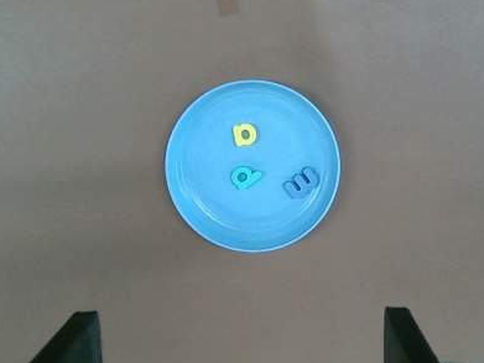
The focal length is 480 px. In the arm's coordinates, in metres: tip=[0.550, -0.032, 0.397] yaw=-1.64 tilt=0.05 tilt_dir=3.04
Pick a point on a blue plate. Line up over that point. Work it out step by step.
Blue plate: pixel (253, 153)
Spot straight below the gripper: (266, 143)
Offset right in the image ≈ -0.016 m
Offset up in the image ≈ -0.011 m
Image right, in the arm's axes = (cos(yaw), sin(yaw)) = (cos(-1.64), sin(-1.64)) = (-0.069, -0.998)
Image up, in the arm's axes = (-sin(yaw), cos(yaw)) = (0.998, -0.069)
Move = offset right × image right + offset up × image up = -0.016 × (-0.069, -0.998) + (-0.011) × (0.998, -0.069) = (-0.010, 0.017) m
Goal = tip + move = (0.550, -0.032) + (-0.010, 0.017) = (0.540, -0.015) m
Distance to move = √((-0.010)² + 0.017²) = 0.01972 m
Lined up to begin with (within 0.02 m)? 0.01972 < 0.02, so yes
